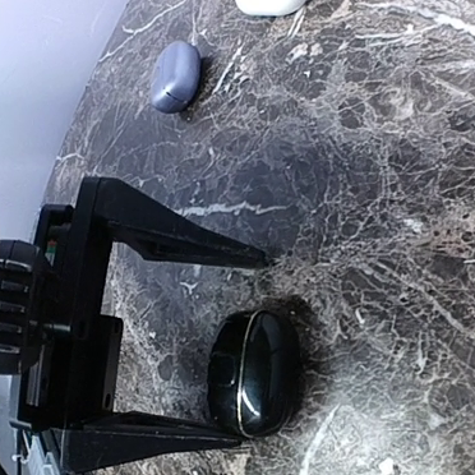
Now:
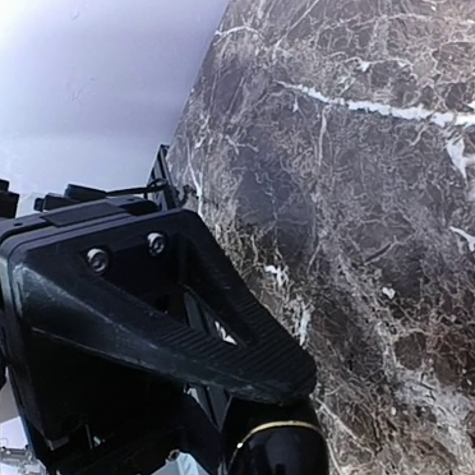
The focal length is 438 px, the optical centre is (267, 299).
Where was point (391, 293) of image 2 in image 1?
[153, 334]
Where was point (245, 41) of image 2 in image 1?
[76, 166]
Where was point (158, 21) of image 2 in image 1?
[11, 148]
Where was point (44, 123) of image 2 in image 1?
out of view
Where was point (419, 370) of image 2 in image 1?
[171, 379]
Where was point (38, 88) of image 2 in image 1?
out of view
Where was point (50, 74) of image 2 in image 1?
out of view
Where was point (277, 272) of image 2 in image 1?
hidden
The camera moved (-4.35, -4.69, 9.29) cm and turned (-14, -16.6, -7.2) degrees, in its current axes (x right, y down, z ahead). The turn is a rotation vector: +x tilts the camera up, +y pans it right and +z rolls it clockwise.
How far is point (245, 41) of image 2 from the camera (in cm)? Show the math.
Match in image 1: (76, 166)
Lens distortion: too large to triangulate
Estimated depth ≈ 38.8 cm
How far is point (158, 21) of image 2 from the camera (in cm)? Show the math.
Match in image 1: (11, 148)
Lens distortion: too large to triangulate
Estimated depth ≈ 48.3 cm
